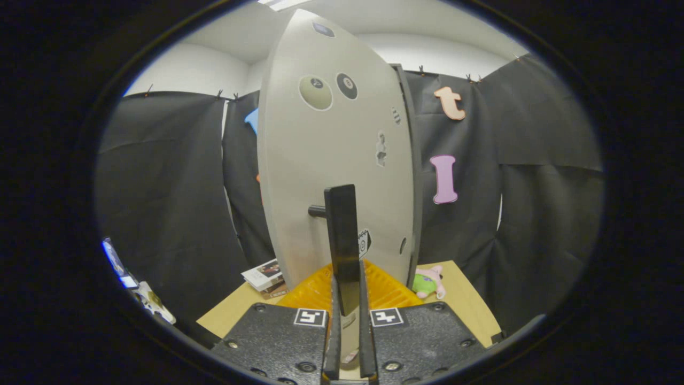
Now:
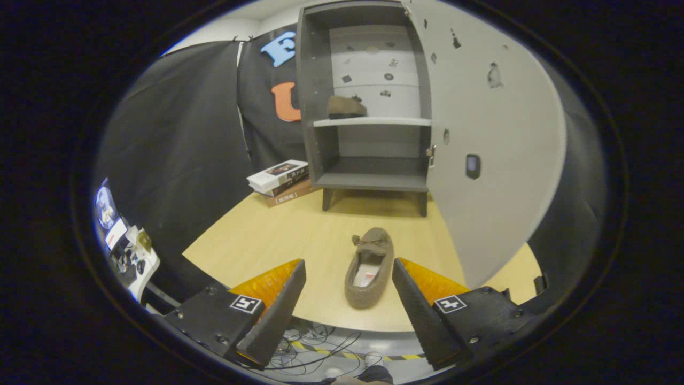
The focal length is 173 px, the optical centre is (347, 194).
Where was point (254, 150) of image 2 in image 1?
[243, 235]
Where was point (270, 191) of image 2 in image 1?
[265, 289]
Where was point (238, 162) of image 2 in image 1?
[230, 246]
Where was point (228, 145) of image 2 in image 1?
[219, 229]
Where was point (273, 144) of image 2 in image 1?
[260, 234]
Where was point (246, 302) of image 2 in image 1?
on the gripper
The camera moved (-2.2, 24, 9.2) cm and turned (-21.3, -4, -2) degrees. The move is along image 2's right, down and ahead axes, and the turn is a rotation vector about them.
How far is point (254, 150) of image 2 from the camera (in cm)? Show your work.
In image 1: (243, 235)
Lens distortion: too large to triangulate
Depth by eye ≈ 96.4 cm
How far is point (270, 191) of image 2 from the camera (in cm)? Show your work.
In image 1: (265, 289)
Lens distortion: too large to triangulate
Depth by eye ≈ 61.1 cm
